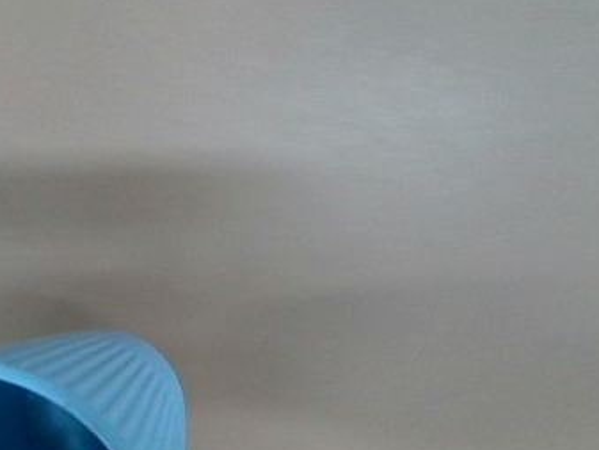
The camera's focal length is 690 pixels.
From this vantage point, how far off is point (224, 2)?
29.6 centimeters.
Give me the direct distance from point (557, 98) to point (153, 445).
23.8 centimeters.
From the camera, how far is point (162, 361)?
29.5 centimeters.
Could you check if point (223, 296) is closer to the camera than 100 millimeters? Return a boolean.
False
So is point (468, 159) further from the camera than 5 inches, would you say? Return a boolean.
True
